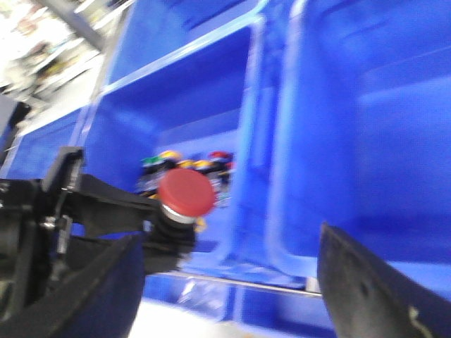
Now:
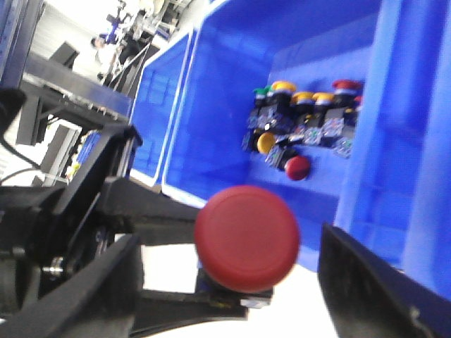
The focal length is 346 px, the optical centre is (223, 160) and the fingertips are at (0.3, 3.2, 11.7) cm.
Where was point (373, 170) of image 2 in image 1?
[246, 195]
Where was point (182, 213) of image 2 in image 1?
[130, 200]
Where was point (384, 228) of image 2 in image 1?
[253, 234]
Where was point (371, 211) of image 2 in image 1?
[246, 223]
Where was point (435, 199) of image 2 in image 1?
[281, 201]
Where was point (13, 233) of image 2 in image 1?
[19, 196]
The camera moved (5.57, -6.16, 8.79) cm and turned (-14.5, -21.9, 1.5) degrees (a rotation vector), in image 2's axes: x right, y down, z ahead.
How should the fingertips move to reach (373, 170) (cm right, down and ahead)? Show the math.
Match in image 1: (246, 195)
Lens distortion: small
Without the rotation = (246, 195) rotated by (14.5, 21.9, -1.5) degrees = (391, 102)
Shift in y = 102 - 170 = -68 px
Pixels from centre = 102 - 160 = -58 px
Depth = (focal length × move down - pixels from centre × move ahead) / shift = (346 × (-6.16) - (-58) × 8.79) / (-68) = (-2131.36 - (-509.82)) / (-68) = -1621.54 / (-68) = 23.8 cm
Right of the camera = (x - centre x) × depth / focal length = (373 - 223) × 23.8 / 346 = 10.3 cm
Down from the camera = (y - centre y) × depth / focal length = (170 - 160) × 23.8 / 346 = 0.7 cm
Offset = (right, down, depth) - fingertips = (10.3, 0.7, 23.8) - (0.3, 3.2, 11.7) = (10.0, -2.5, 12.1) cm
Between the fingers? no
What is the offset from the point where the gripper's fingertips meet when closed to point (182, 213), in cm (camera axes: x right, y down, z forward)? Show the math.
Match in image 1: (130, 200)
Lens distortion: small
Without the rotation = (130, 200) rotated by (14.5, 21.9, -1.5) degrees = (265, 112)
Shift in y = 112 - 213 = -101 px
Pixels from centre = 112 - 160 = -48 px
Depth = (focal length × move down - pixels from centre × move ahead) / shift = (346 × (-6.16) - (-48) × 8.79) / (-101) = (-2131.36 - (-421.92)) / (-101) = -1709.44 / (-101) = 16.9 cm
Right of the camera = (x - centre x) × depth / focal length = (182 - 223) × 16.9 / 346 = -2.0 cm
Down from the camera = (y - centre y) × depth / focal length = (213 - 160) × 16.9 / 346 = 2.6 cm
Offset = (right, down, depth) - fingertips = (-2.0, 2.6, 16.9) - (0.3, 3.2, 11.7) = (-2.3, -0.6, 5.2) cm
Between the fingers? no
